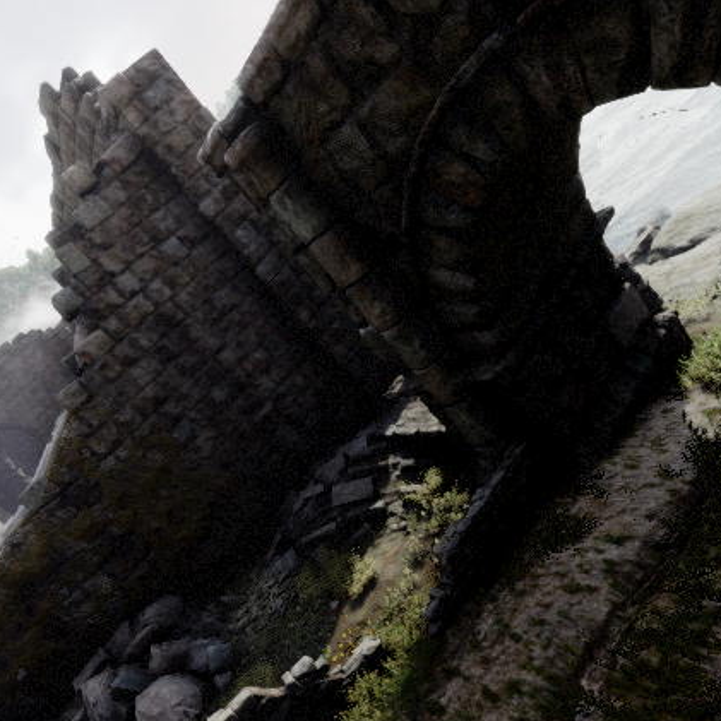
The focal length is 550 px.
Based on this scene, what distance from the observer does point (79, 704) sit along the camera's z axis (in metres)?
7.88

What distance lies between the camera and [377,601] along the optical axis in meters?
6.78

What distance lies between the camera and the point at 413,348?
6.46 metres

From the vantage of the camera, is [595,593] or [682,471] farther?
[682,471]

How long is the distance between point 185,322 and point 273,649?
19.3ft

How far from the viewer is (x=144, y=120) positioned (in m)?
9.93

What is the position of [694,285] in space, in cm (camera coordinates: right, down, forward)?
(637, -138, 1051)

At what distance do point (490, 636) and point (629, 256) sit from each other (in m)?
12.2

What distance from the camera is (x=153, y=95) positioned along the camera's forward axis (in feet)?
32.9

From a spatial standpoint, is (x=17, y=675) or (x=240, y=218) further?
(x=240, y=218)

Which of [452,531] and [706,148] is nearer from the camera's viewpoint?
[452,531]

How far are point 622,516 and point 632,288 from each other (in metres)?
3.48

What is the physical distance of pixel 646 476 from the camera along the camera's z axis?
567 centimetres

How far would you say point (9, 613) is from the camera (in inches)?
329

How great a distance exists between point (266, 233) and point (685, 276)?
8196mm

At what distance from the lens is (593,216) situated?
23.4 ft

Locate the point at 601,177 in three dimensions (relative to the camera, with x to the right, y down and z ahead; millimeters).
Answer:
(11045, -8182, 25863)

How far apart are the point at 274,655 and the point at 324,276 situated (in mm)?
5011

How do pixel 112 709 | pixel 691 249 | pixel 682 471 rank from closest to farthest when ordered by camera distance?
pixel 682 471
pixel 112 709
pixel 691 249

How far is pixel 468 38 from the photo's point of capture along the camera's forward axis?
4013mm

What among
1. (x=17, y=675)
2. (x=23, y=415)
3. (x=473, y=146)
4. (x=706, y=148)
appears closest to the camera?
(x=473, y=146)

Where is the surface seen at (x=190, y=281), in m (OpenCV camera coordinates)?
(-3.08, -1.37, 10.32)

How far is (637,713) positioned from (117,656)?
8.08 metres
